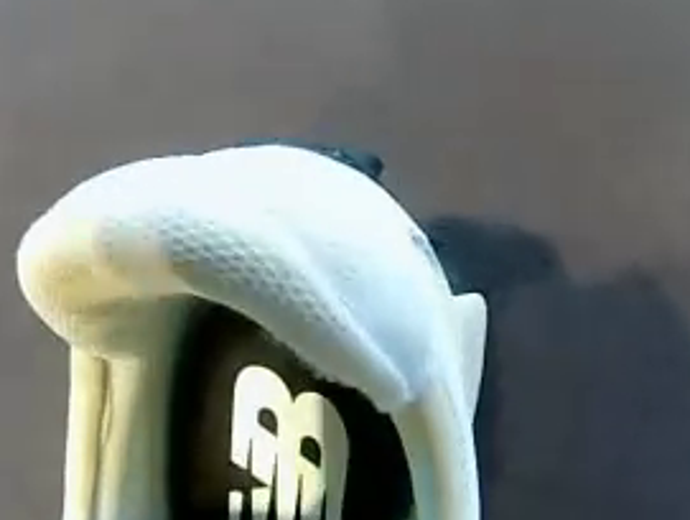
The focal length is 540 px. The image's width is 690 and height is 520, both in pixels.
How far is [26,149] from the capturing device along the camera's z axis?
0.182m

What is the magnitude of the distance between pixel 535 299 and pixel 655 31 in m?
0.121

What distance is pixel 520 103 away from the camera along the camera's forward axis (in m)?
0.168

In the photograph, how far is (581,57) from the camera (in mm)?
169

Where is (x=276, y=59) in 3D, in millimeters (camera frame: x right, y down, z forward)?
(-21, -70, 177)

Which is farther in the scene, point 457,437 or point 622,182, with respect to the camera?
point 622,182

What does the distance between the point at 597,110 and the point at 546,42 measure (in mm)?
29

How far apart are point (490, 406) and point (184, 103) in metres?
0.142

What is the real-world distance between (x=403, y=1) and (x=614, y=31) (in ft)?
0.255

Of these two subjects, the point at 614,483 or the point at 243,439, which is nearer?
the point at 243,439

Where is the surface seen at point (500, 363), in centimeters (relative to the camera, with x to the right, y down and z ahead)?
(4.8, 3.0, 15.8)

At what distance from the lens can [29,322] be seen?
17.2 centimetres

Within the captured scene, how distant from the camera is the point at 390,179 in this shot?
168 millimetres

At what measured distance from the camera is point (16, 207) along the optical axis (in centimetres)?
17.9

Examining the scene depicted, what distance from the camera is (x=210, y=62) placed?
0.179 metres

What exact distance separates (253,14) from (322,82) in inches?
1.56

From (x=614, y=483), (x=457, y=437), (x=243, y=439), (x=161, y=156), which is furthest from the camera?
(x=161, y=156)

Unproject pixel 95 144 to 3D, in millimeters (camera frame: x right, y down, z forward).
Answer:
(-88, -46, 179)

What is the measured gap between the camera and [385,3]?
17.7 centimetres

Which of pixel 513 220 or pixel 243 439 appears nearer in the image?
pixel 243 439

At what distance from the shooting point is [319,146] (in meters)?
0.168

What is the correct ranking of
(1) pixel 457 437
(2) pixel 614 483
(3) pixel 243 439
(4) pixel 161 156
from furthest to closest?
(4) pixel 161 156, (2) pixel 614 483, (3) pixel 243 439, (1) pixel 457 437

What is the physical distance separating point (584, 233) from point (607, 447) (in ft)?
0.223
